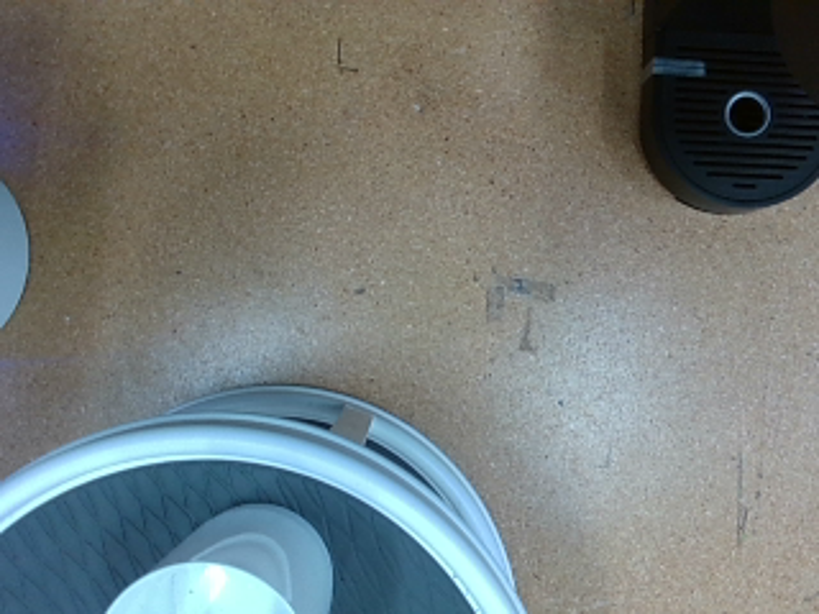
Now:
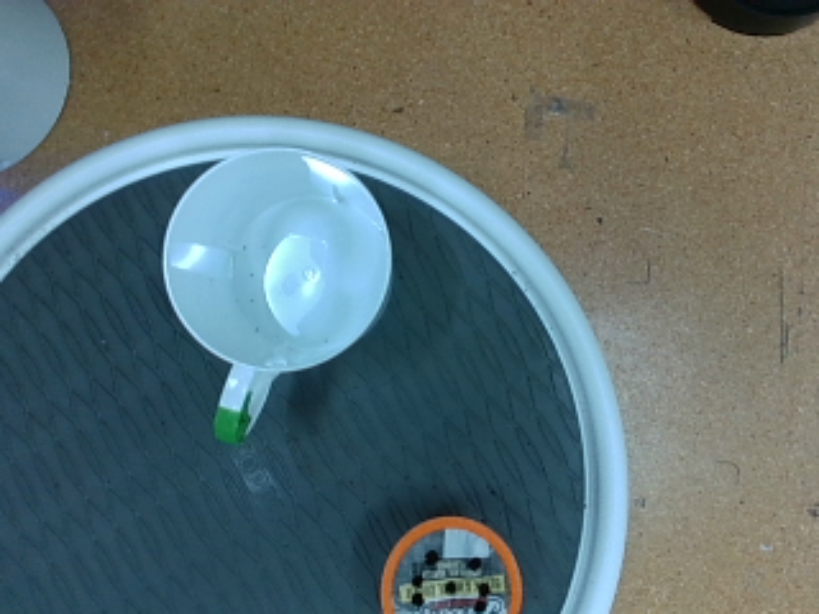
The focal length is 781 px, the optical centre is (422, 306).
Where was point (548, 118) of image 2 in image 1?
[510, 300]
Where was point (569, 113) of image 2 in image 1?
[530, 294]
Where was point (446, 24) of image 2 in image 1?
[408, 203]
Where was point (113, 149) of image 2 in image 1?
[53, 463]
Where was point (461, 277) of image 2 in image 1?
[402, 578]
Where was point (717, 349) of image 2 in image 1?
[676, 532]
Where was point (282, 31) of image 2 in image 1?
[243, 212]
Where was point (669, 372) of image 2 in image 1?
[628, 556]
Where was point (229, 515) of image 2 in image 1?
out of view
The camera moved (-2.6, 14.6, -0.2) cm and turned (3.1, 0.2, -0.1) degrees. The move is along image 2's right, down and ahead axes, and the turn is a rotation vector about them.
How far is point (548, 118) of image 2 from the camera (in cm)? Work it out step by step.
Same point in image 1: (510, 300)
Lens distortion: small
Without the rotation = (510, 300) rotated by (-3.1, -0.2, 0.1) degrees = (507, 342)
Parallax in y = 342 - 118 = 224 px
Pixels from centre = 342 - 306 = 36 px
Depth = (focal length · move down - pixels from centre · move ahead) / parallax = (781 · 14.6 - 36 · (-0.2)) / 224 = (11402.6 - (-7.2)) / 224 = 11409.8 / 224 = 50.9 cm
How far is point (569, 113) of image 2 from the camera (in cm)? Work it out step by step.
Same point in image 1: (530, 294)
Lens distortion: small
Without the rotation = (530, 294) rotated by (-3.1, -0.2, 0.1) degrees = (527, 336)
Parallax in y = 336 - 113 = 223 px
Pixels from centre = 336 - 306 = 30 px
Depth = (focal length · move down - pixels from centre · move ahead) / parallax = (781 · 14.6 - 30 · (-0.2)) / 223 = (11402.6 - (-6)) / 223 = 11408.6 / 223 = 51.2 cm
